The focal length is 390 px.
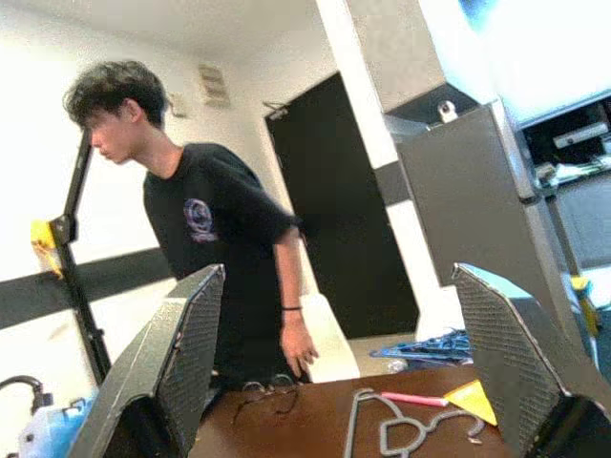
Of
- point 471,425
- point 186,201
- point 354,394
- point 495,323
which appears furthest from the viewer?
point 186,201

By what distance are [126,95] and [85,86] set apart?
0.308 ft

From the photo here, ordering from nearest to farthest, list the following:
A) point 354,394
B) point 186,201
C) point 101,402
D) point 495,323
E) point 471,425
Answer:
point 101,402
point 495,323
point 471,425
point 354,394
point 186,201

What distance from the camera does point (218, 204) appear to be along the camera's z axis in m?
1.02

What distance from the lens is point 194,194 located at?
102.6 cm

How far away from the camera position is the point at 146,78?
1.01 meters

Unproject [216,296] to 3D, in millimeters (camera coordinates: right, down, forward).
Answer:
(-24, 20, 106)

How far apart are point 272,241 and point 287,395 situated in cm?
39.2

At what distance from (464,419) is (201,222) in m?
0.74

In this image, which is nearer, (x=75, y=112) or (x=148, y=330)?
(x=148, y=330)

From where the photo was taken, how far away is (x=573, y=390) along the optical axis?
0.212 feet

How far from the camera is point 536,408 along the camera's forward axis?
0.07m

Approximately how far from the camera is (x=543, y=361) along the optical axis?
0.07 metres

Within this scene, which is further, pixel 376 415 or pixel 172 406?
pixel 376 415

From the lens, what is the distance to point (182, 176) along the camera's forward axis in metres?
1.03

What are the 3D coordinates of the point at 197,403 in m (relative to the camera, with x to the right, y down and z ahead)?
(-0.023, 0.039, 0.084)

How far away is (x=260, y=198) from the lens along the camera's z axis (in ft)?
3.43

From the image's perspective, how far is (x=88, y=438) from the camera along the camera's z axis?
0.200ft

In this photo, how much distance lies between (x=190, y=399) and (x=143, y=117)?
3.476 feet

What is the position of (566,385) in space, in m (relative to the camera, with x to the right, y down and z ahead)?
(0.044, 0.027, 0.065)

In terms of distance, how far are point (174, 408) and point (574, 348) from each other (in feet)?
0.25

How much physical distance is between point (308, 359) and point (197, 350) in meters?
1.02
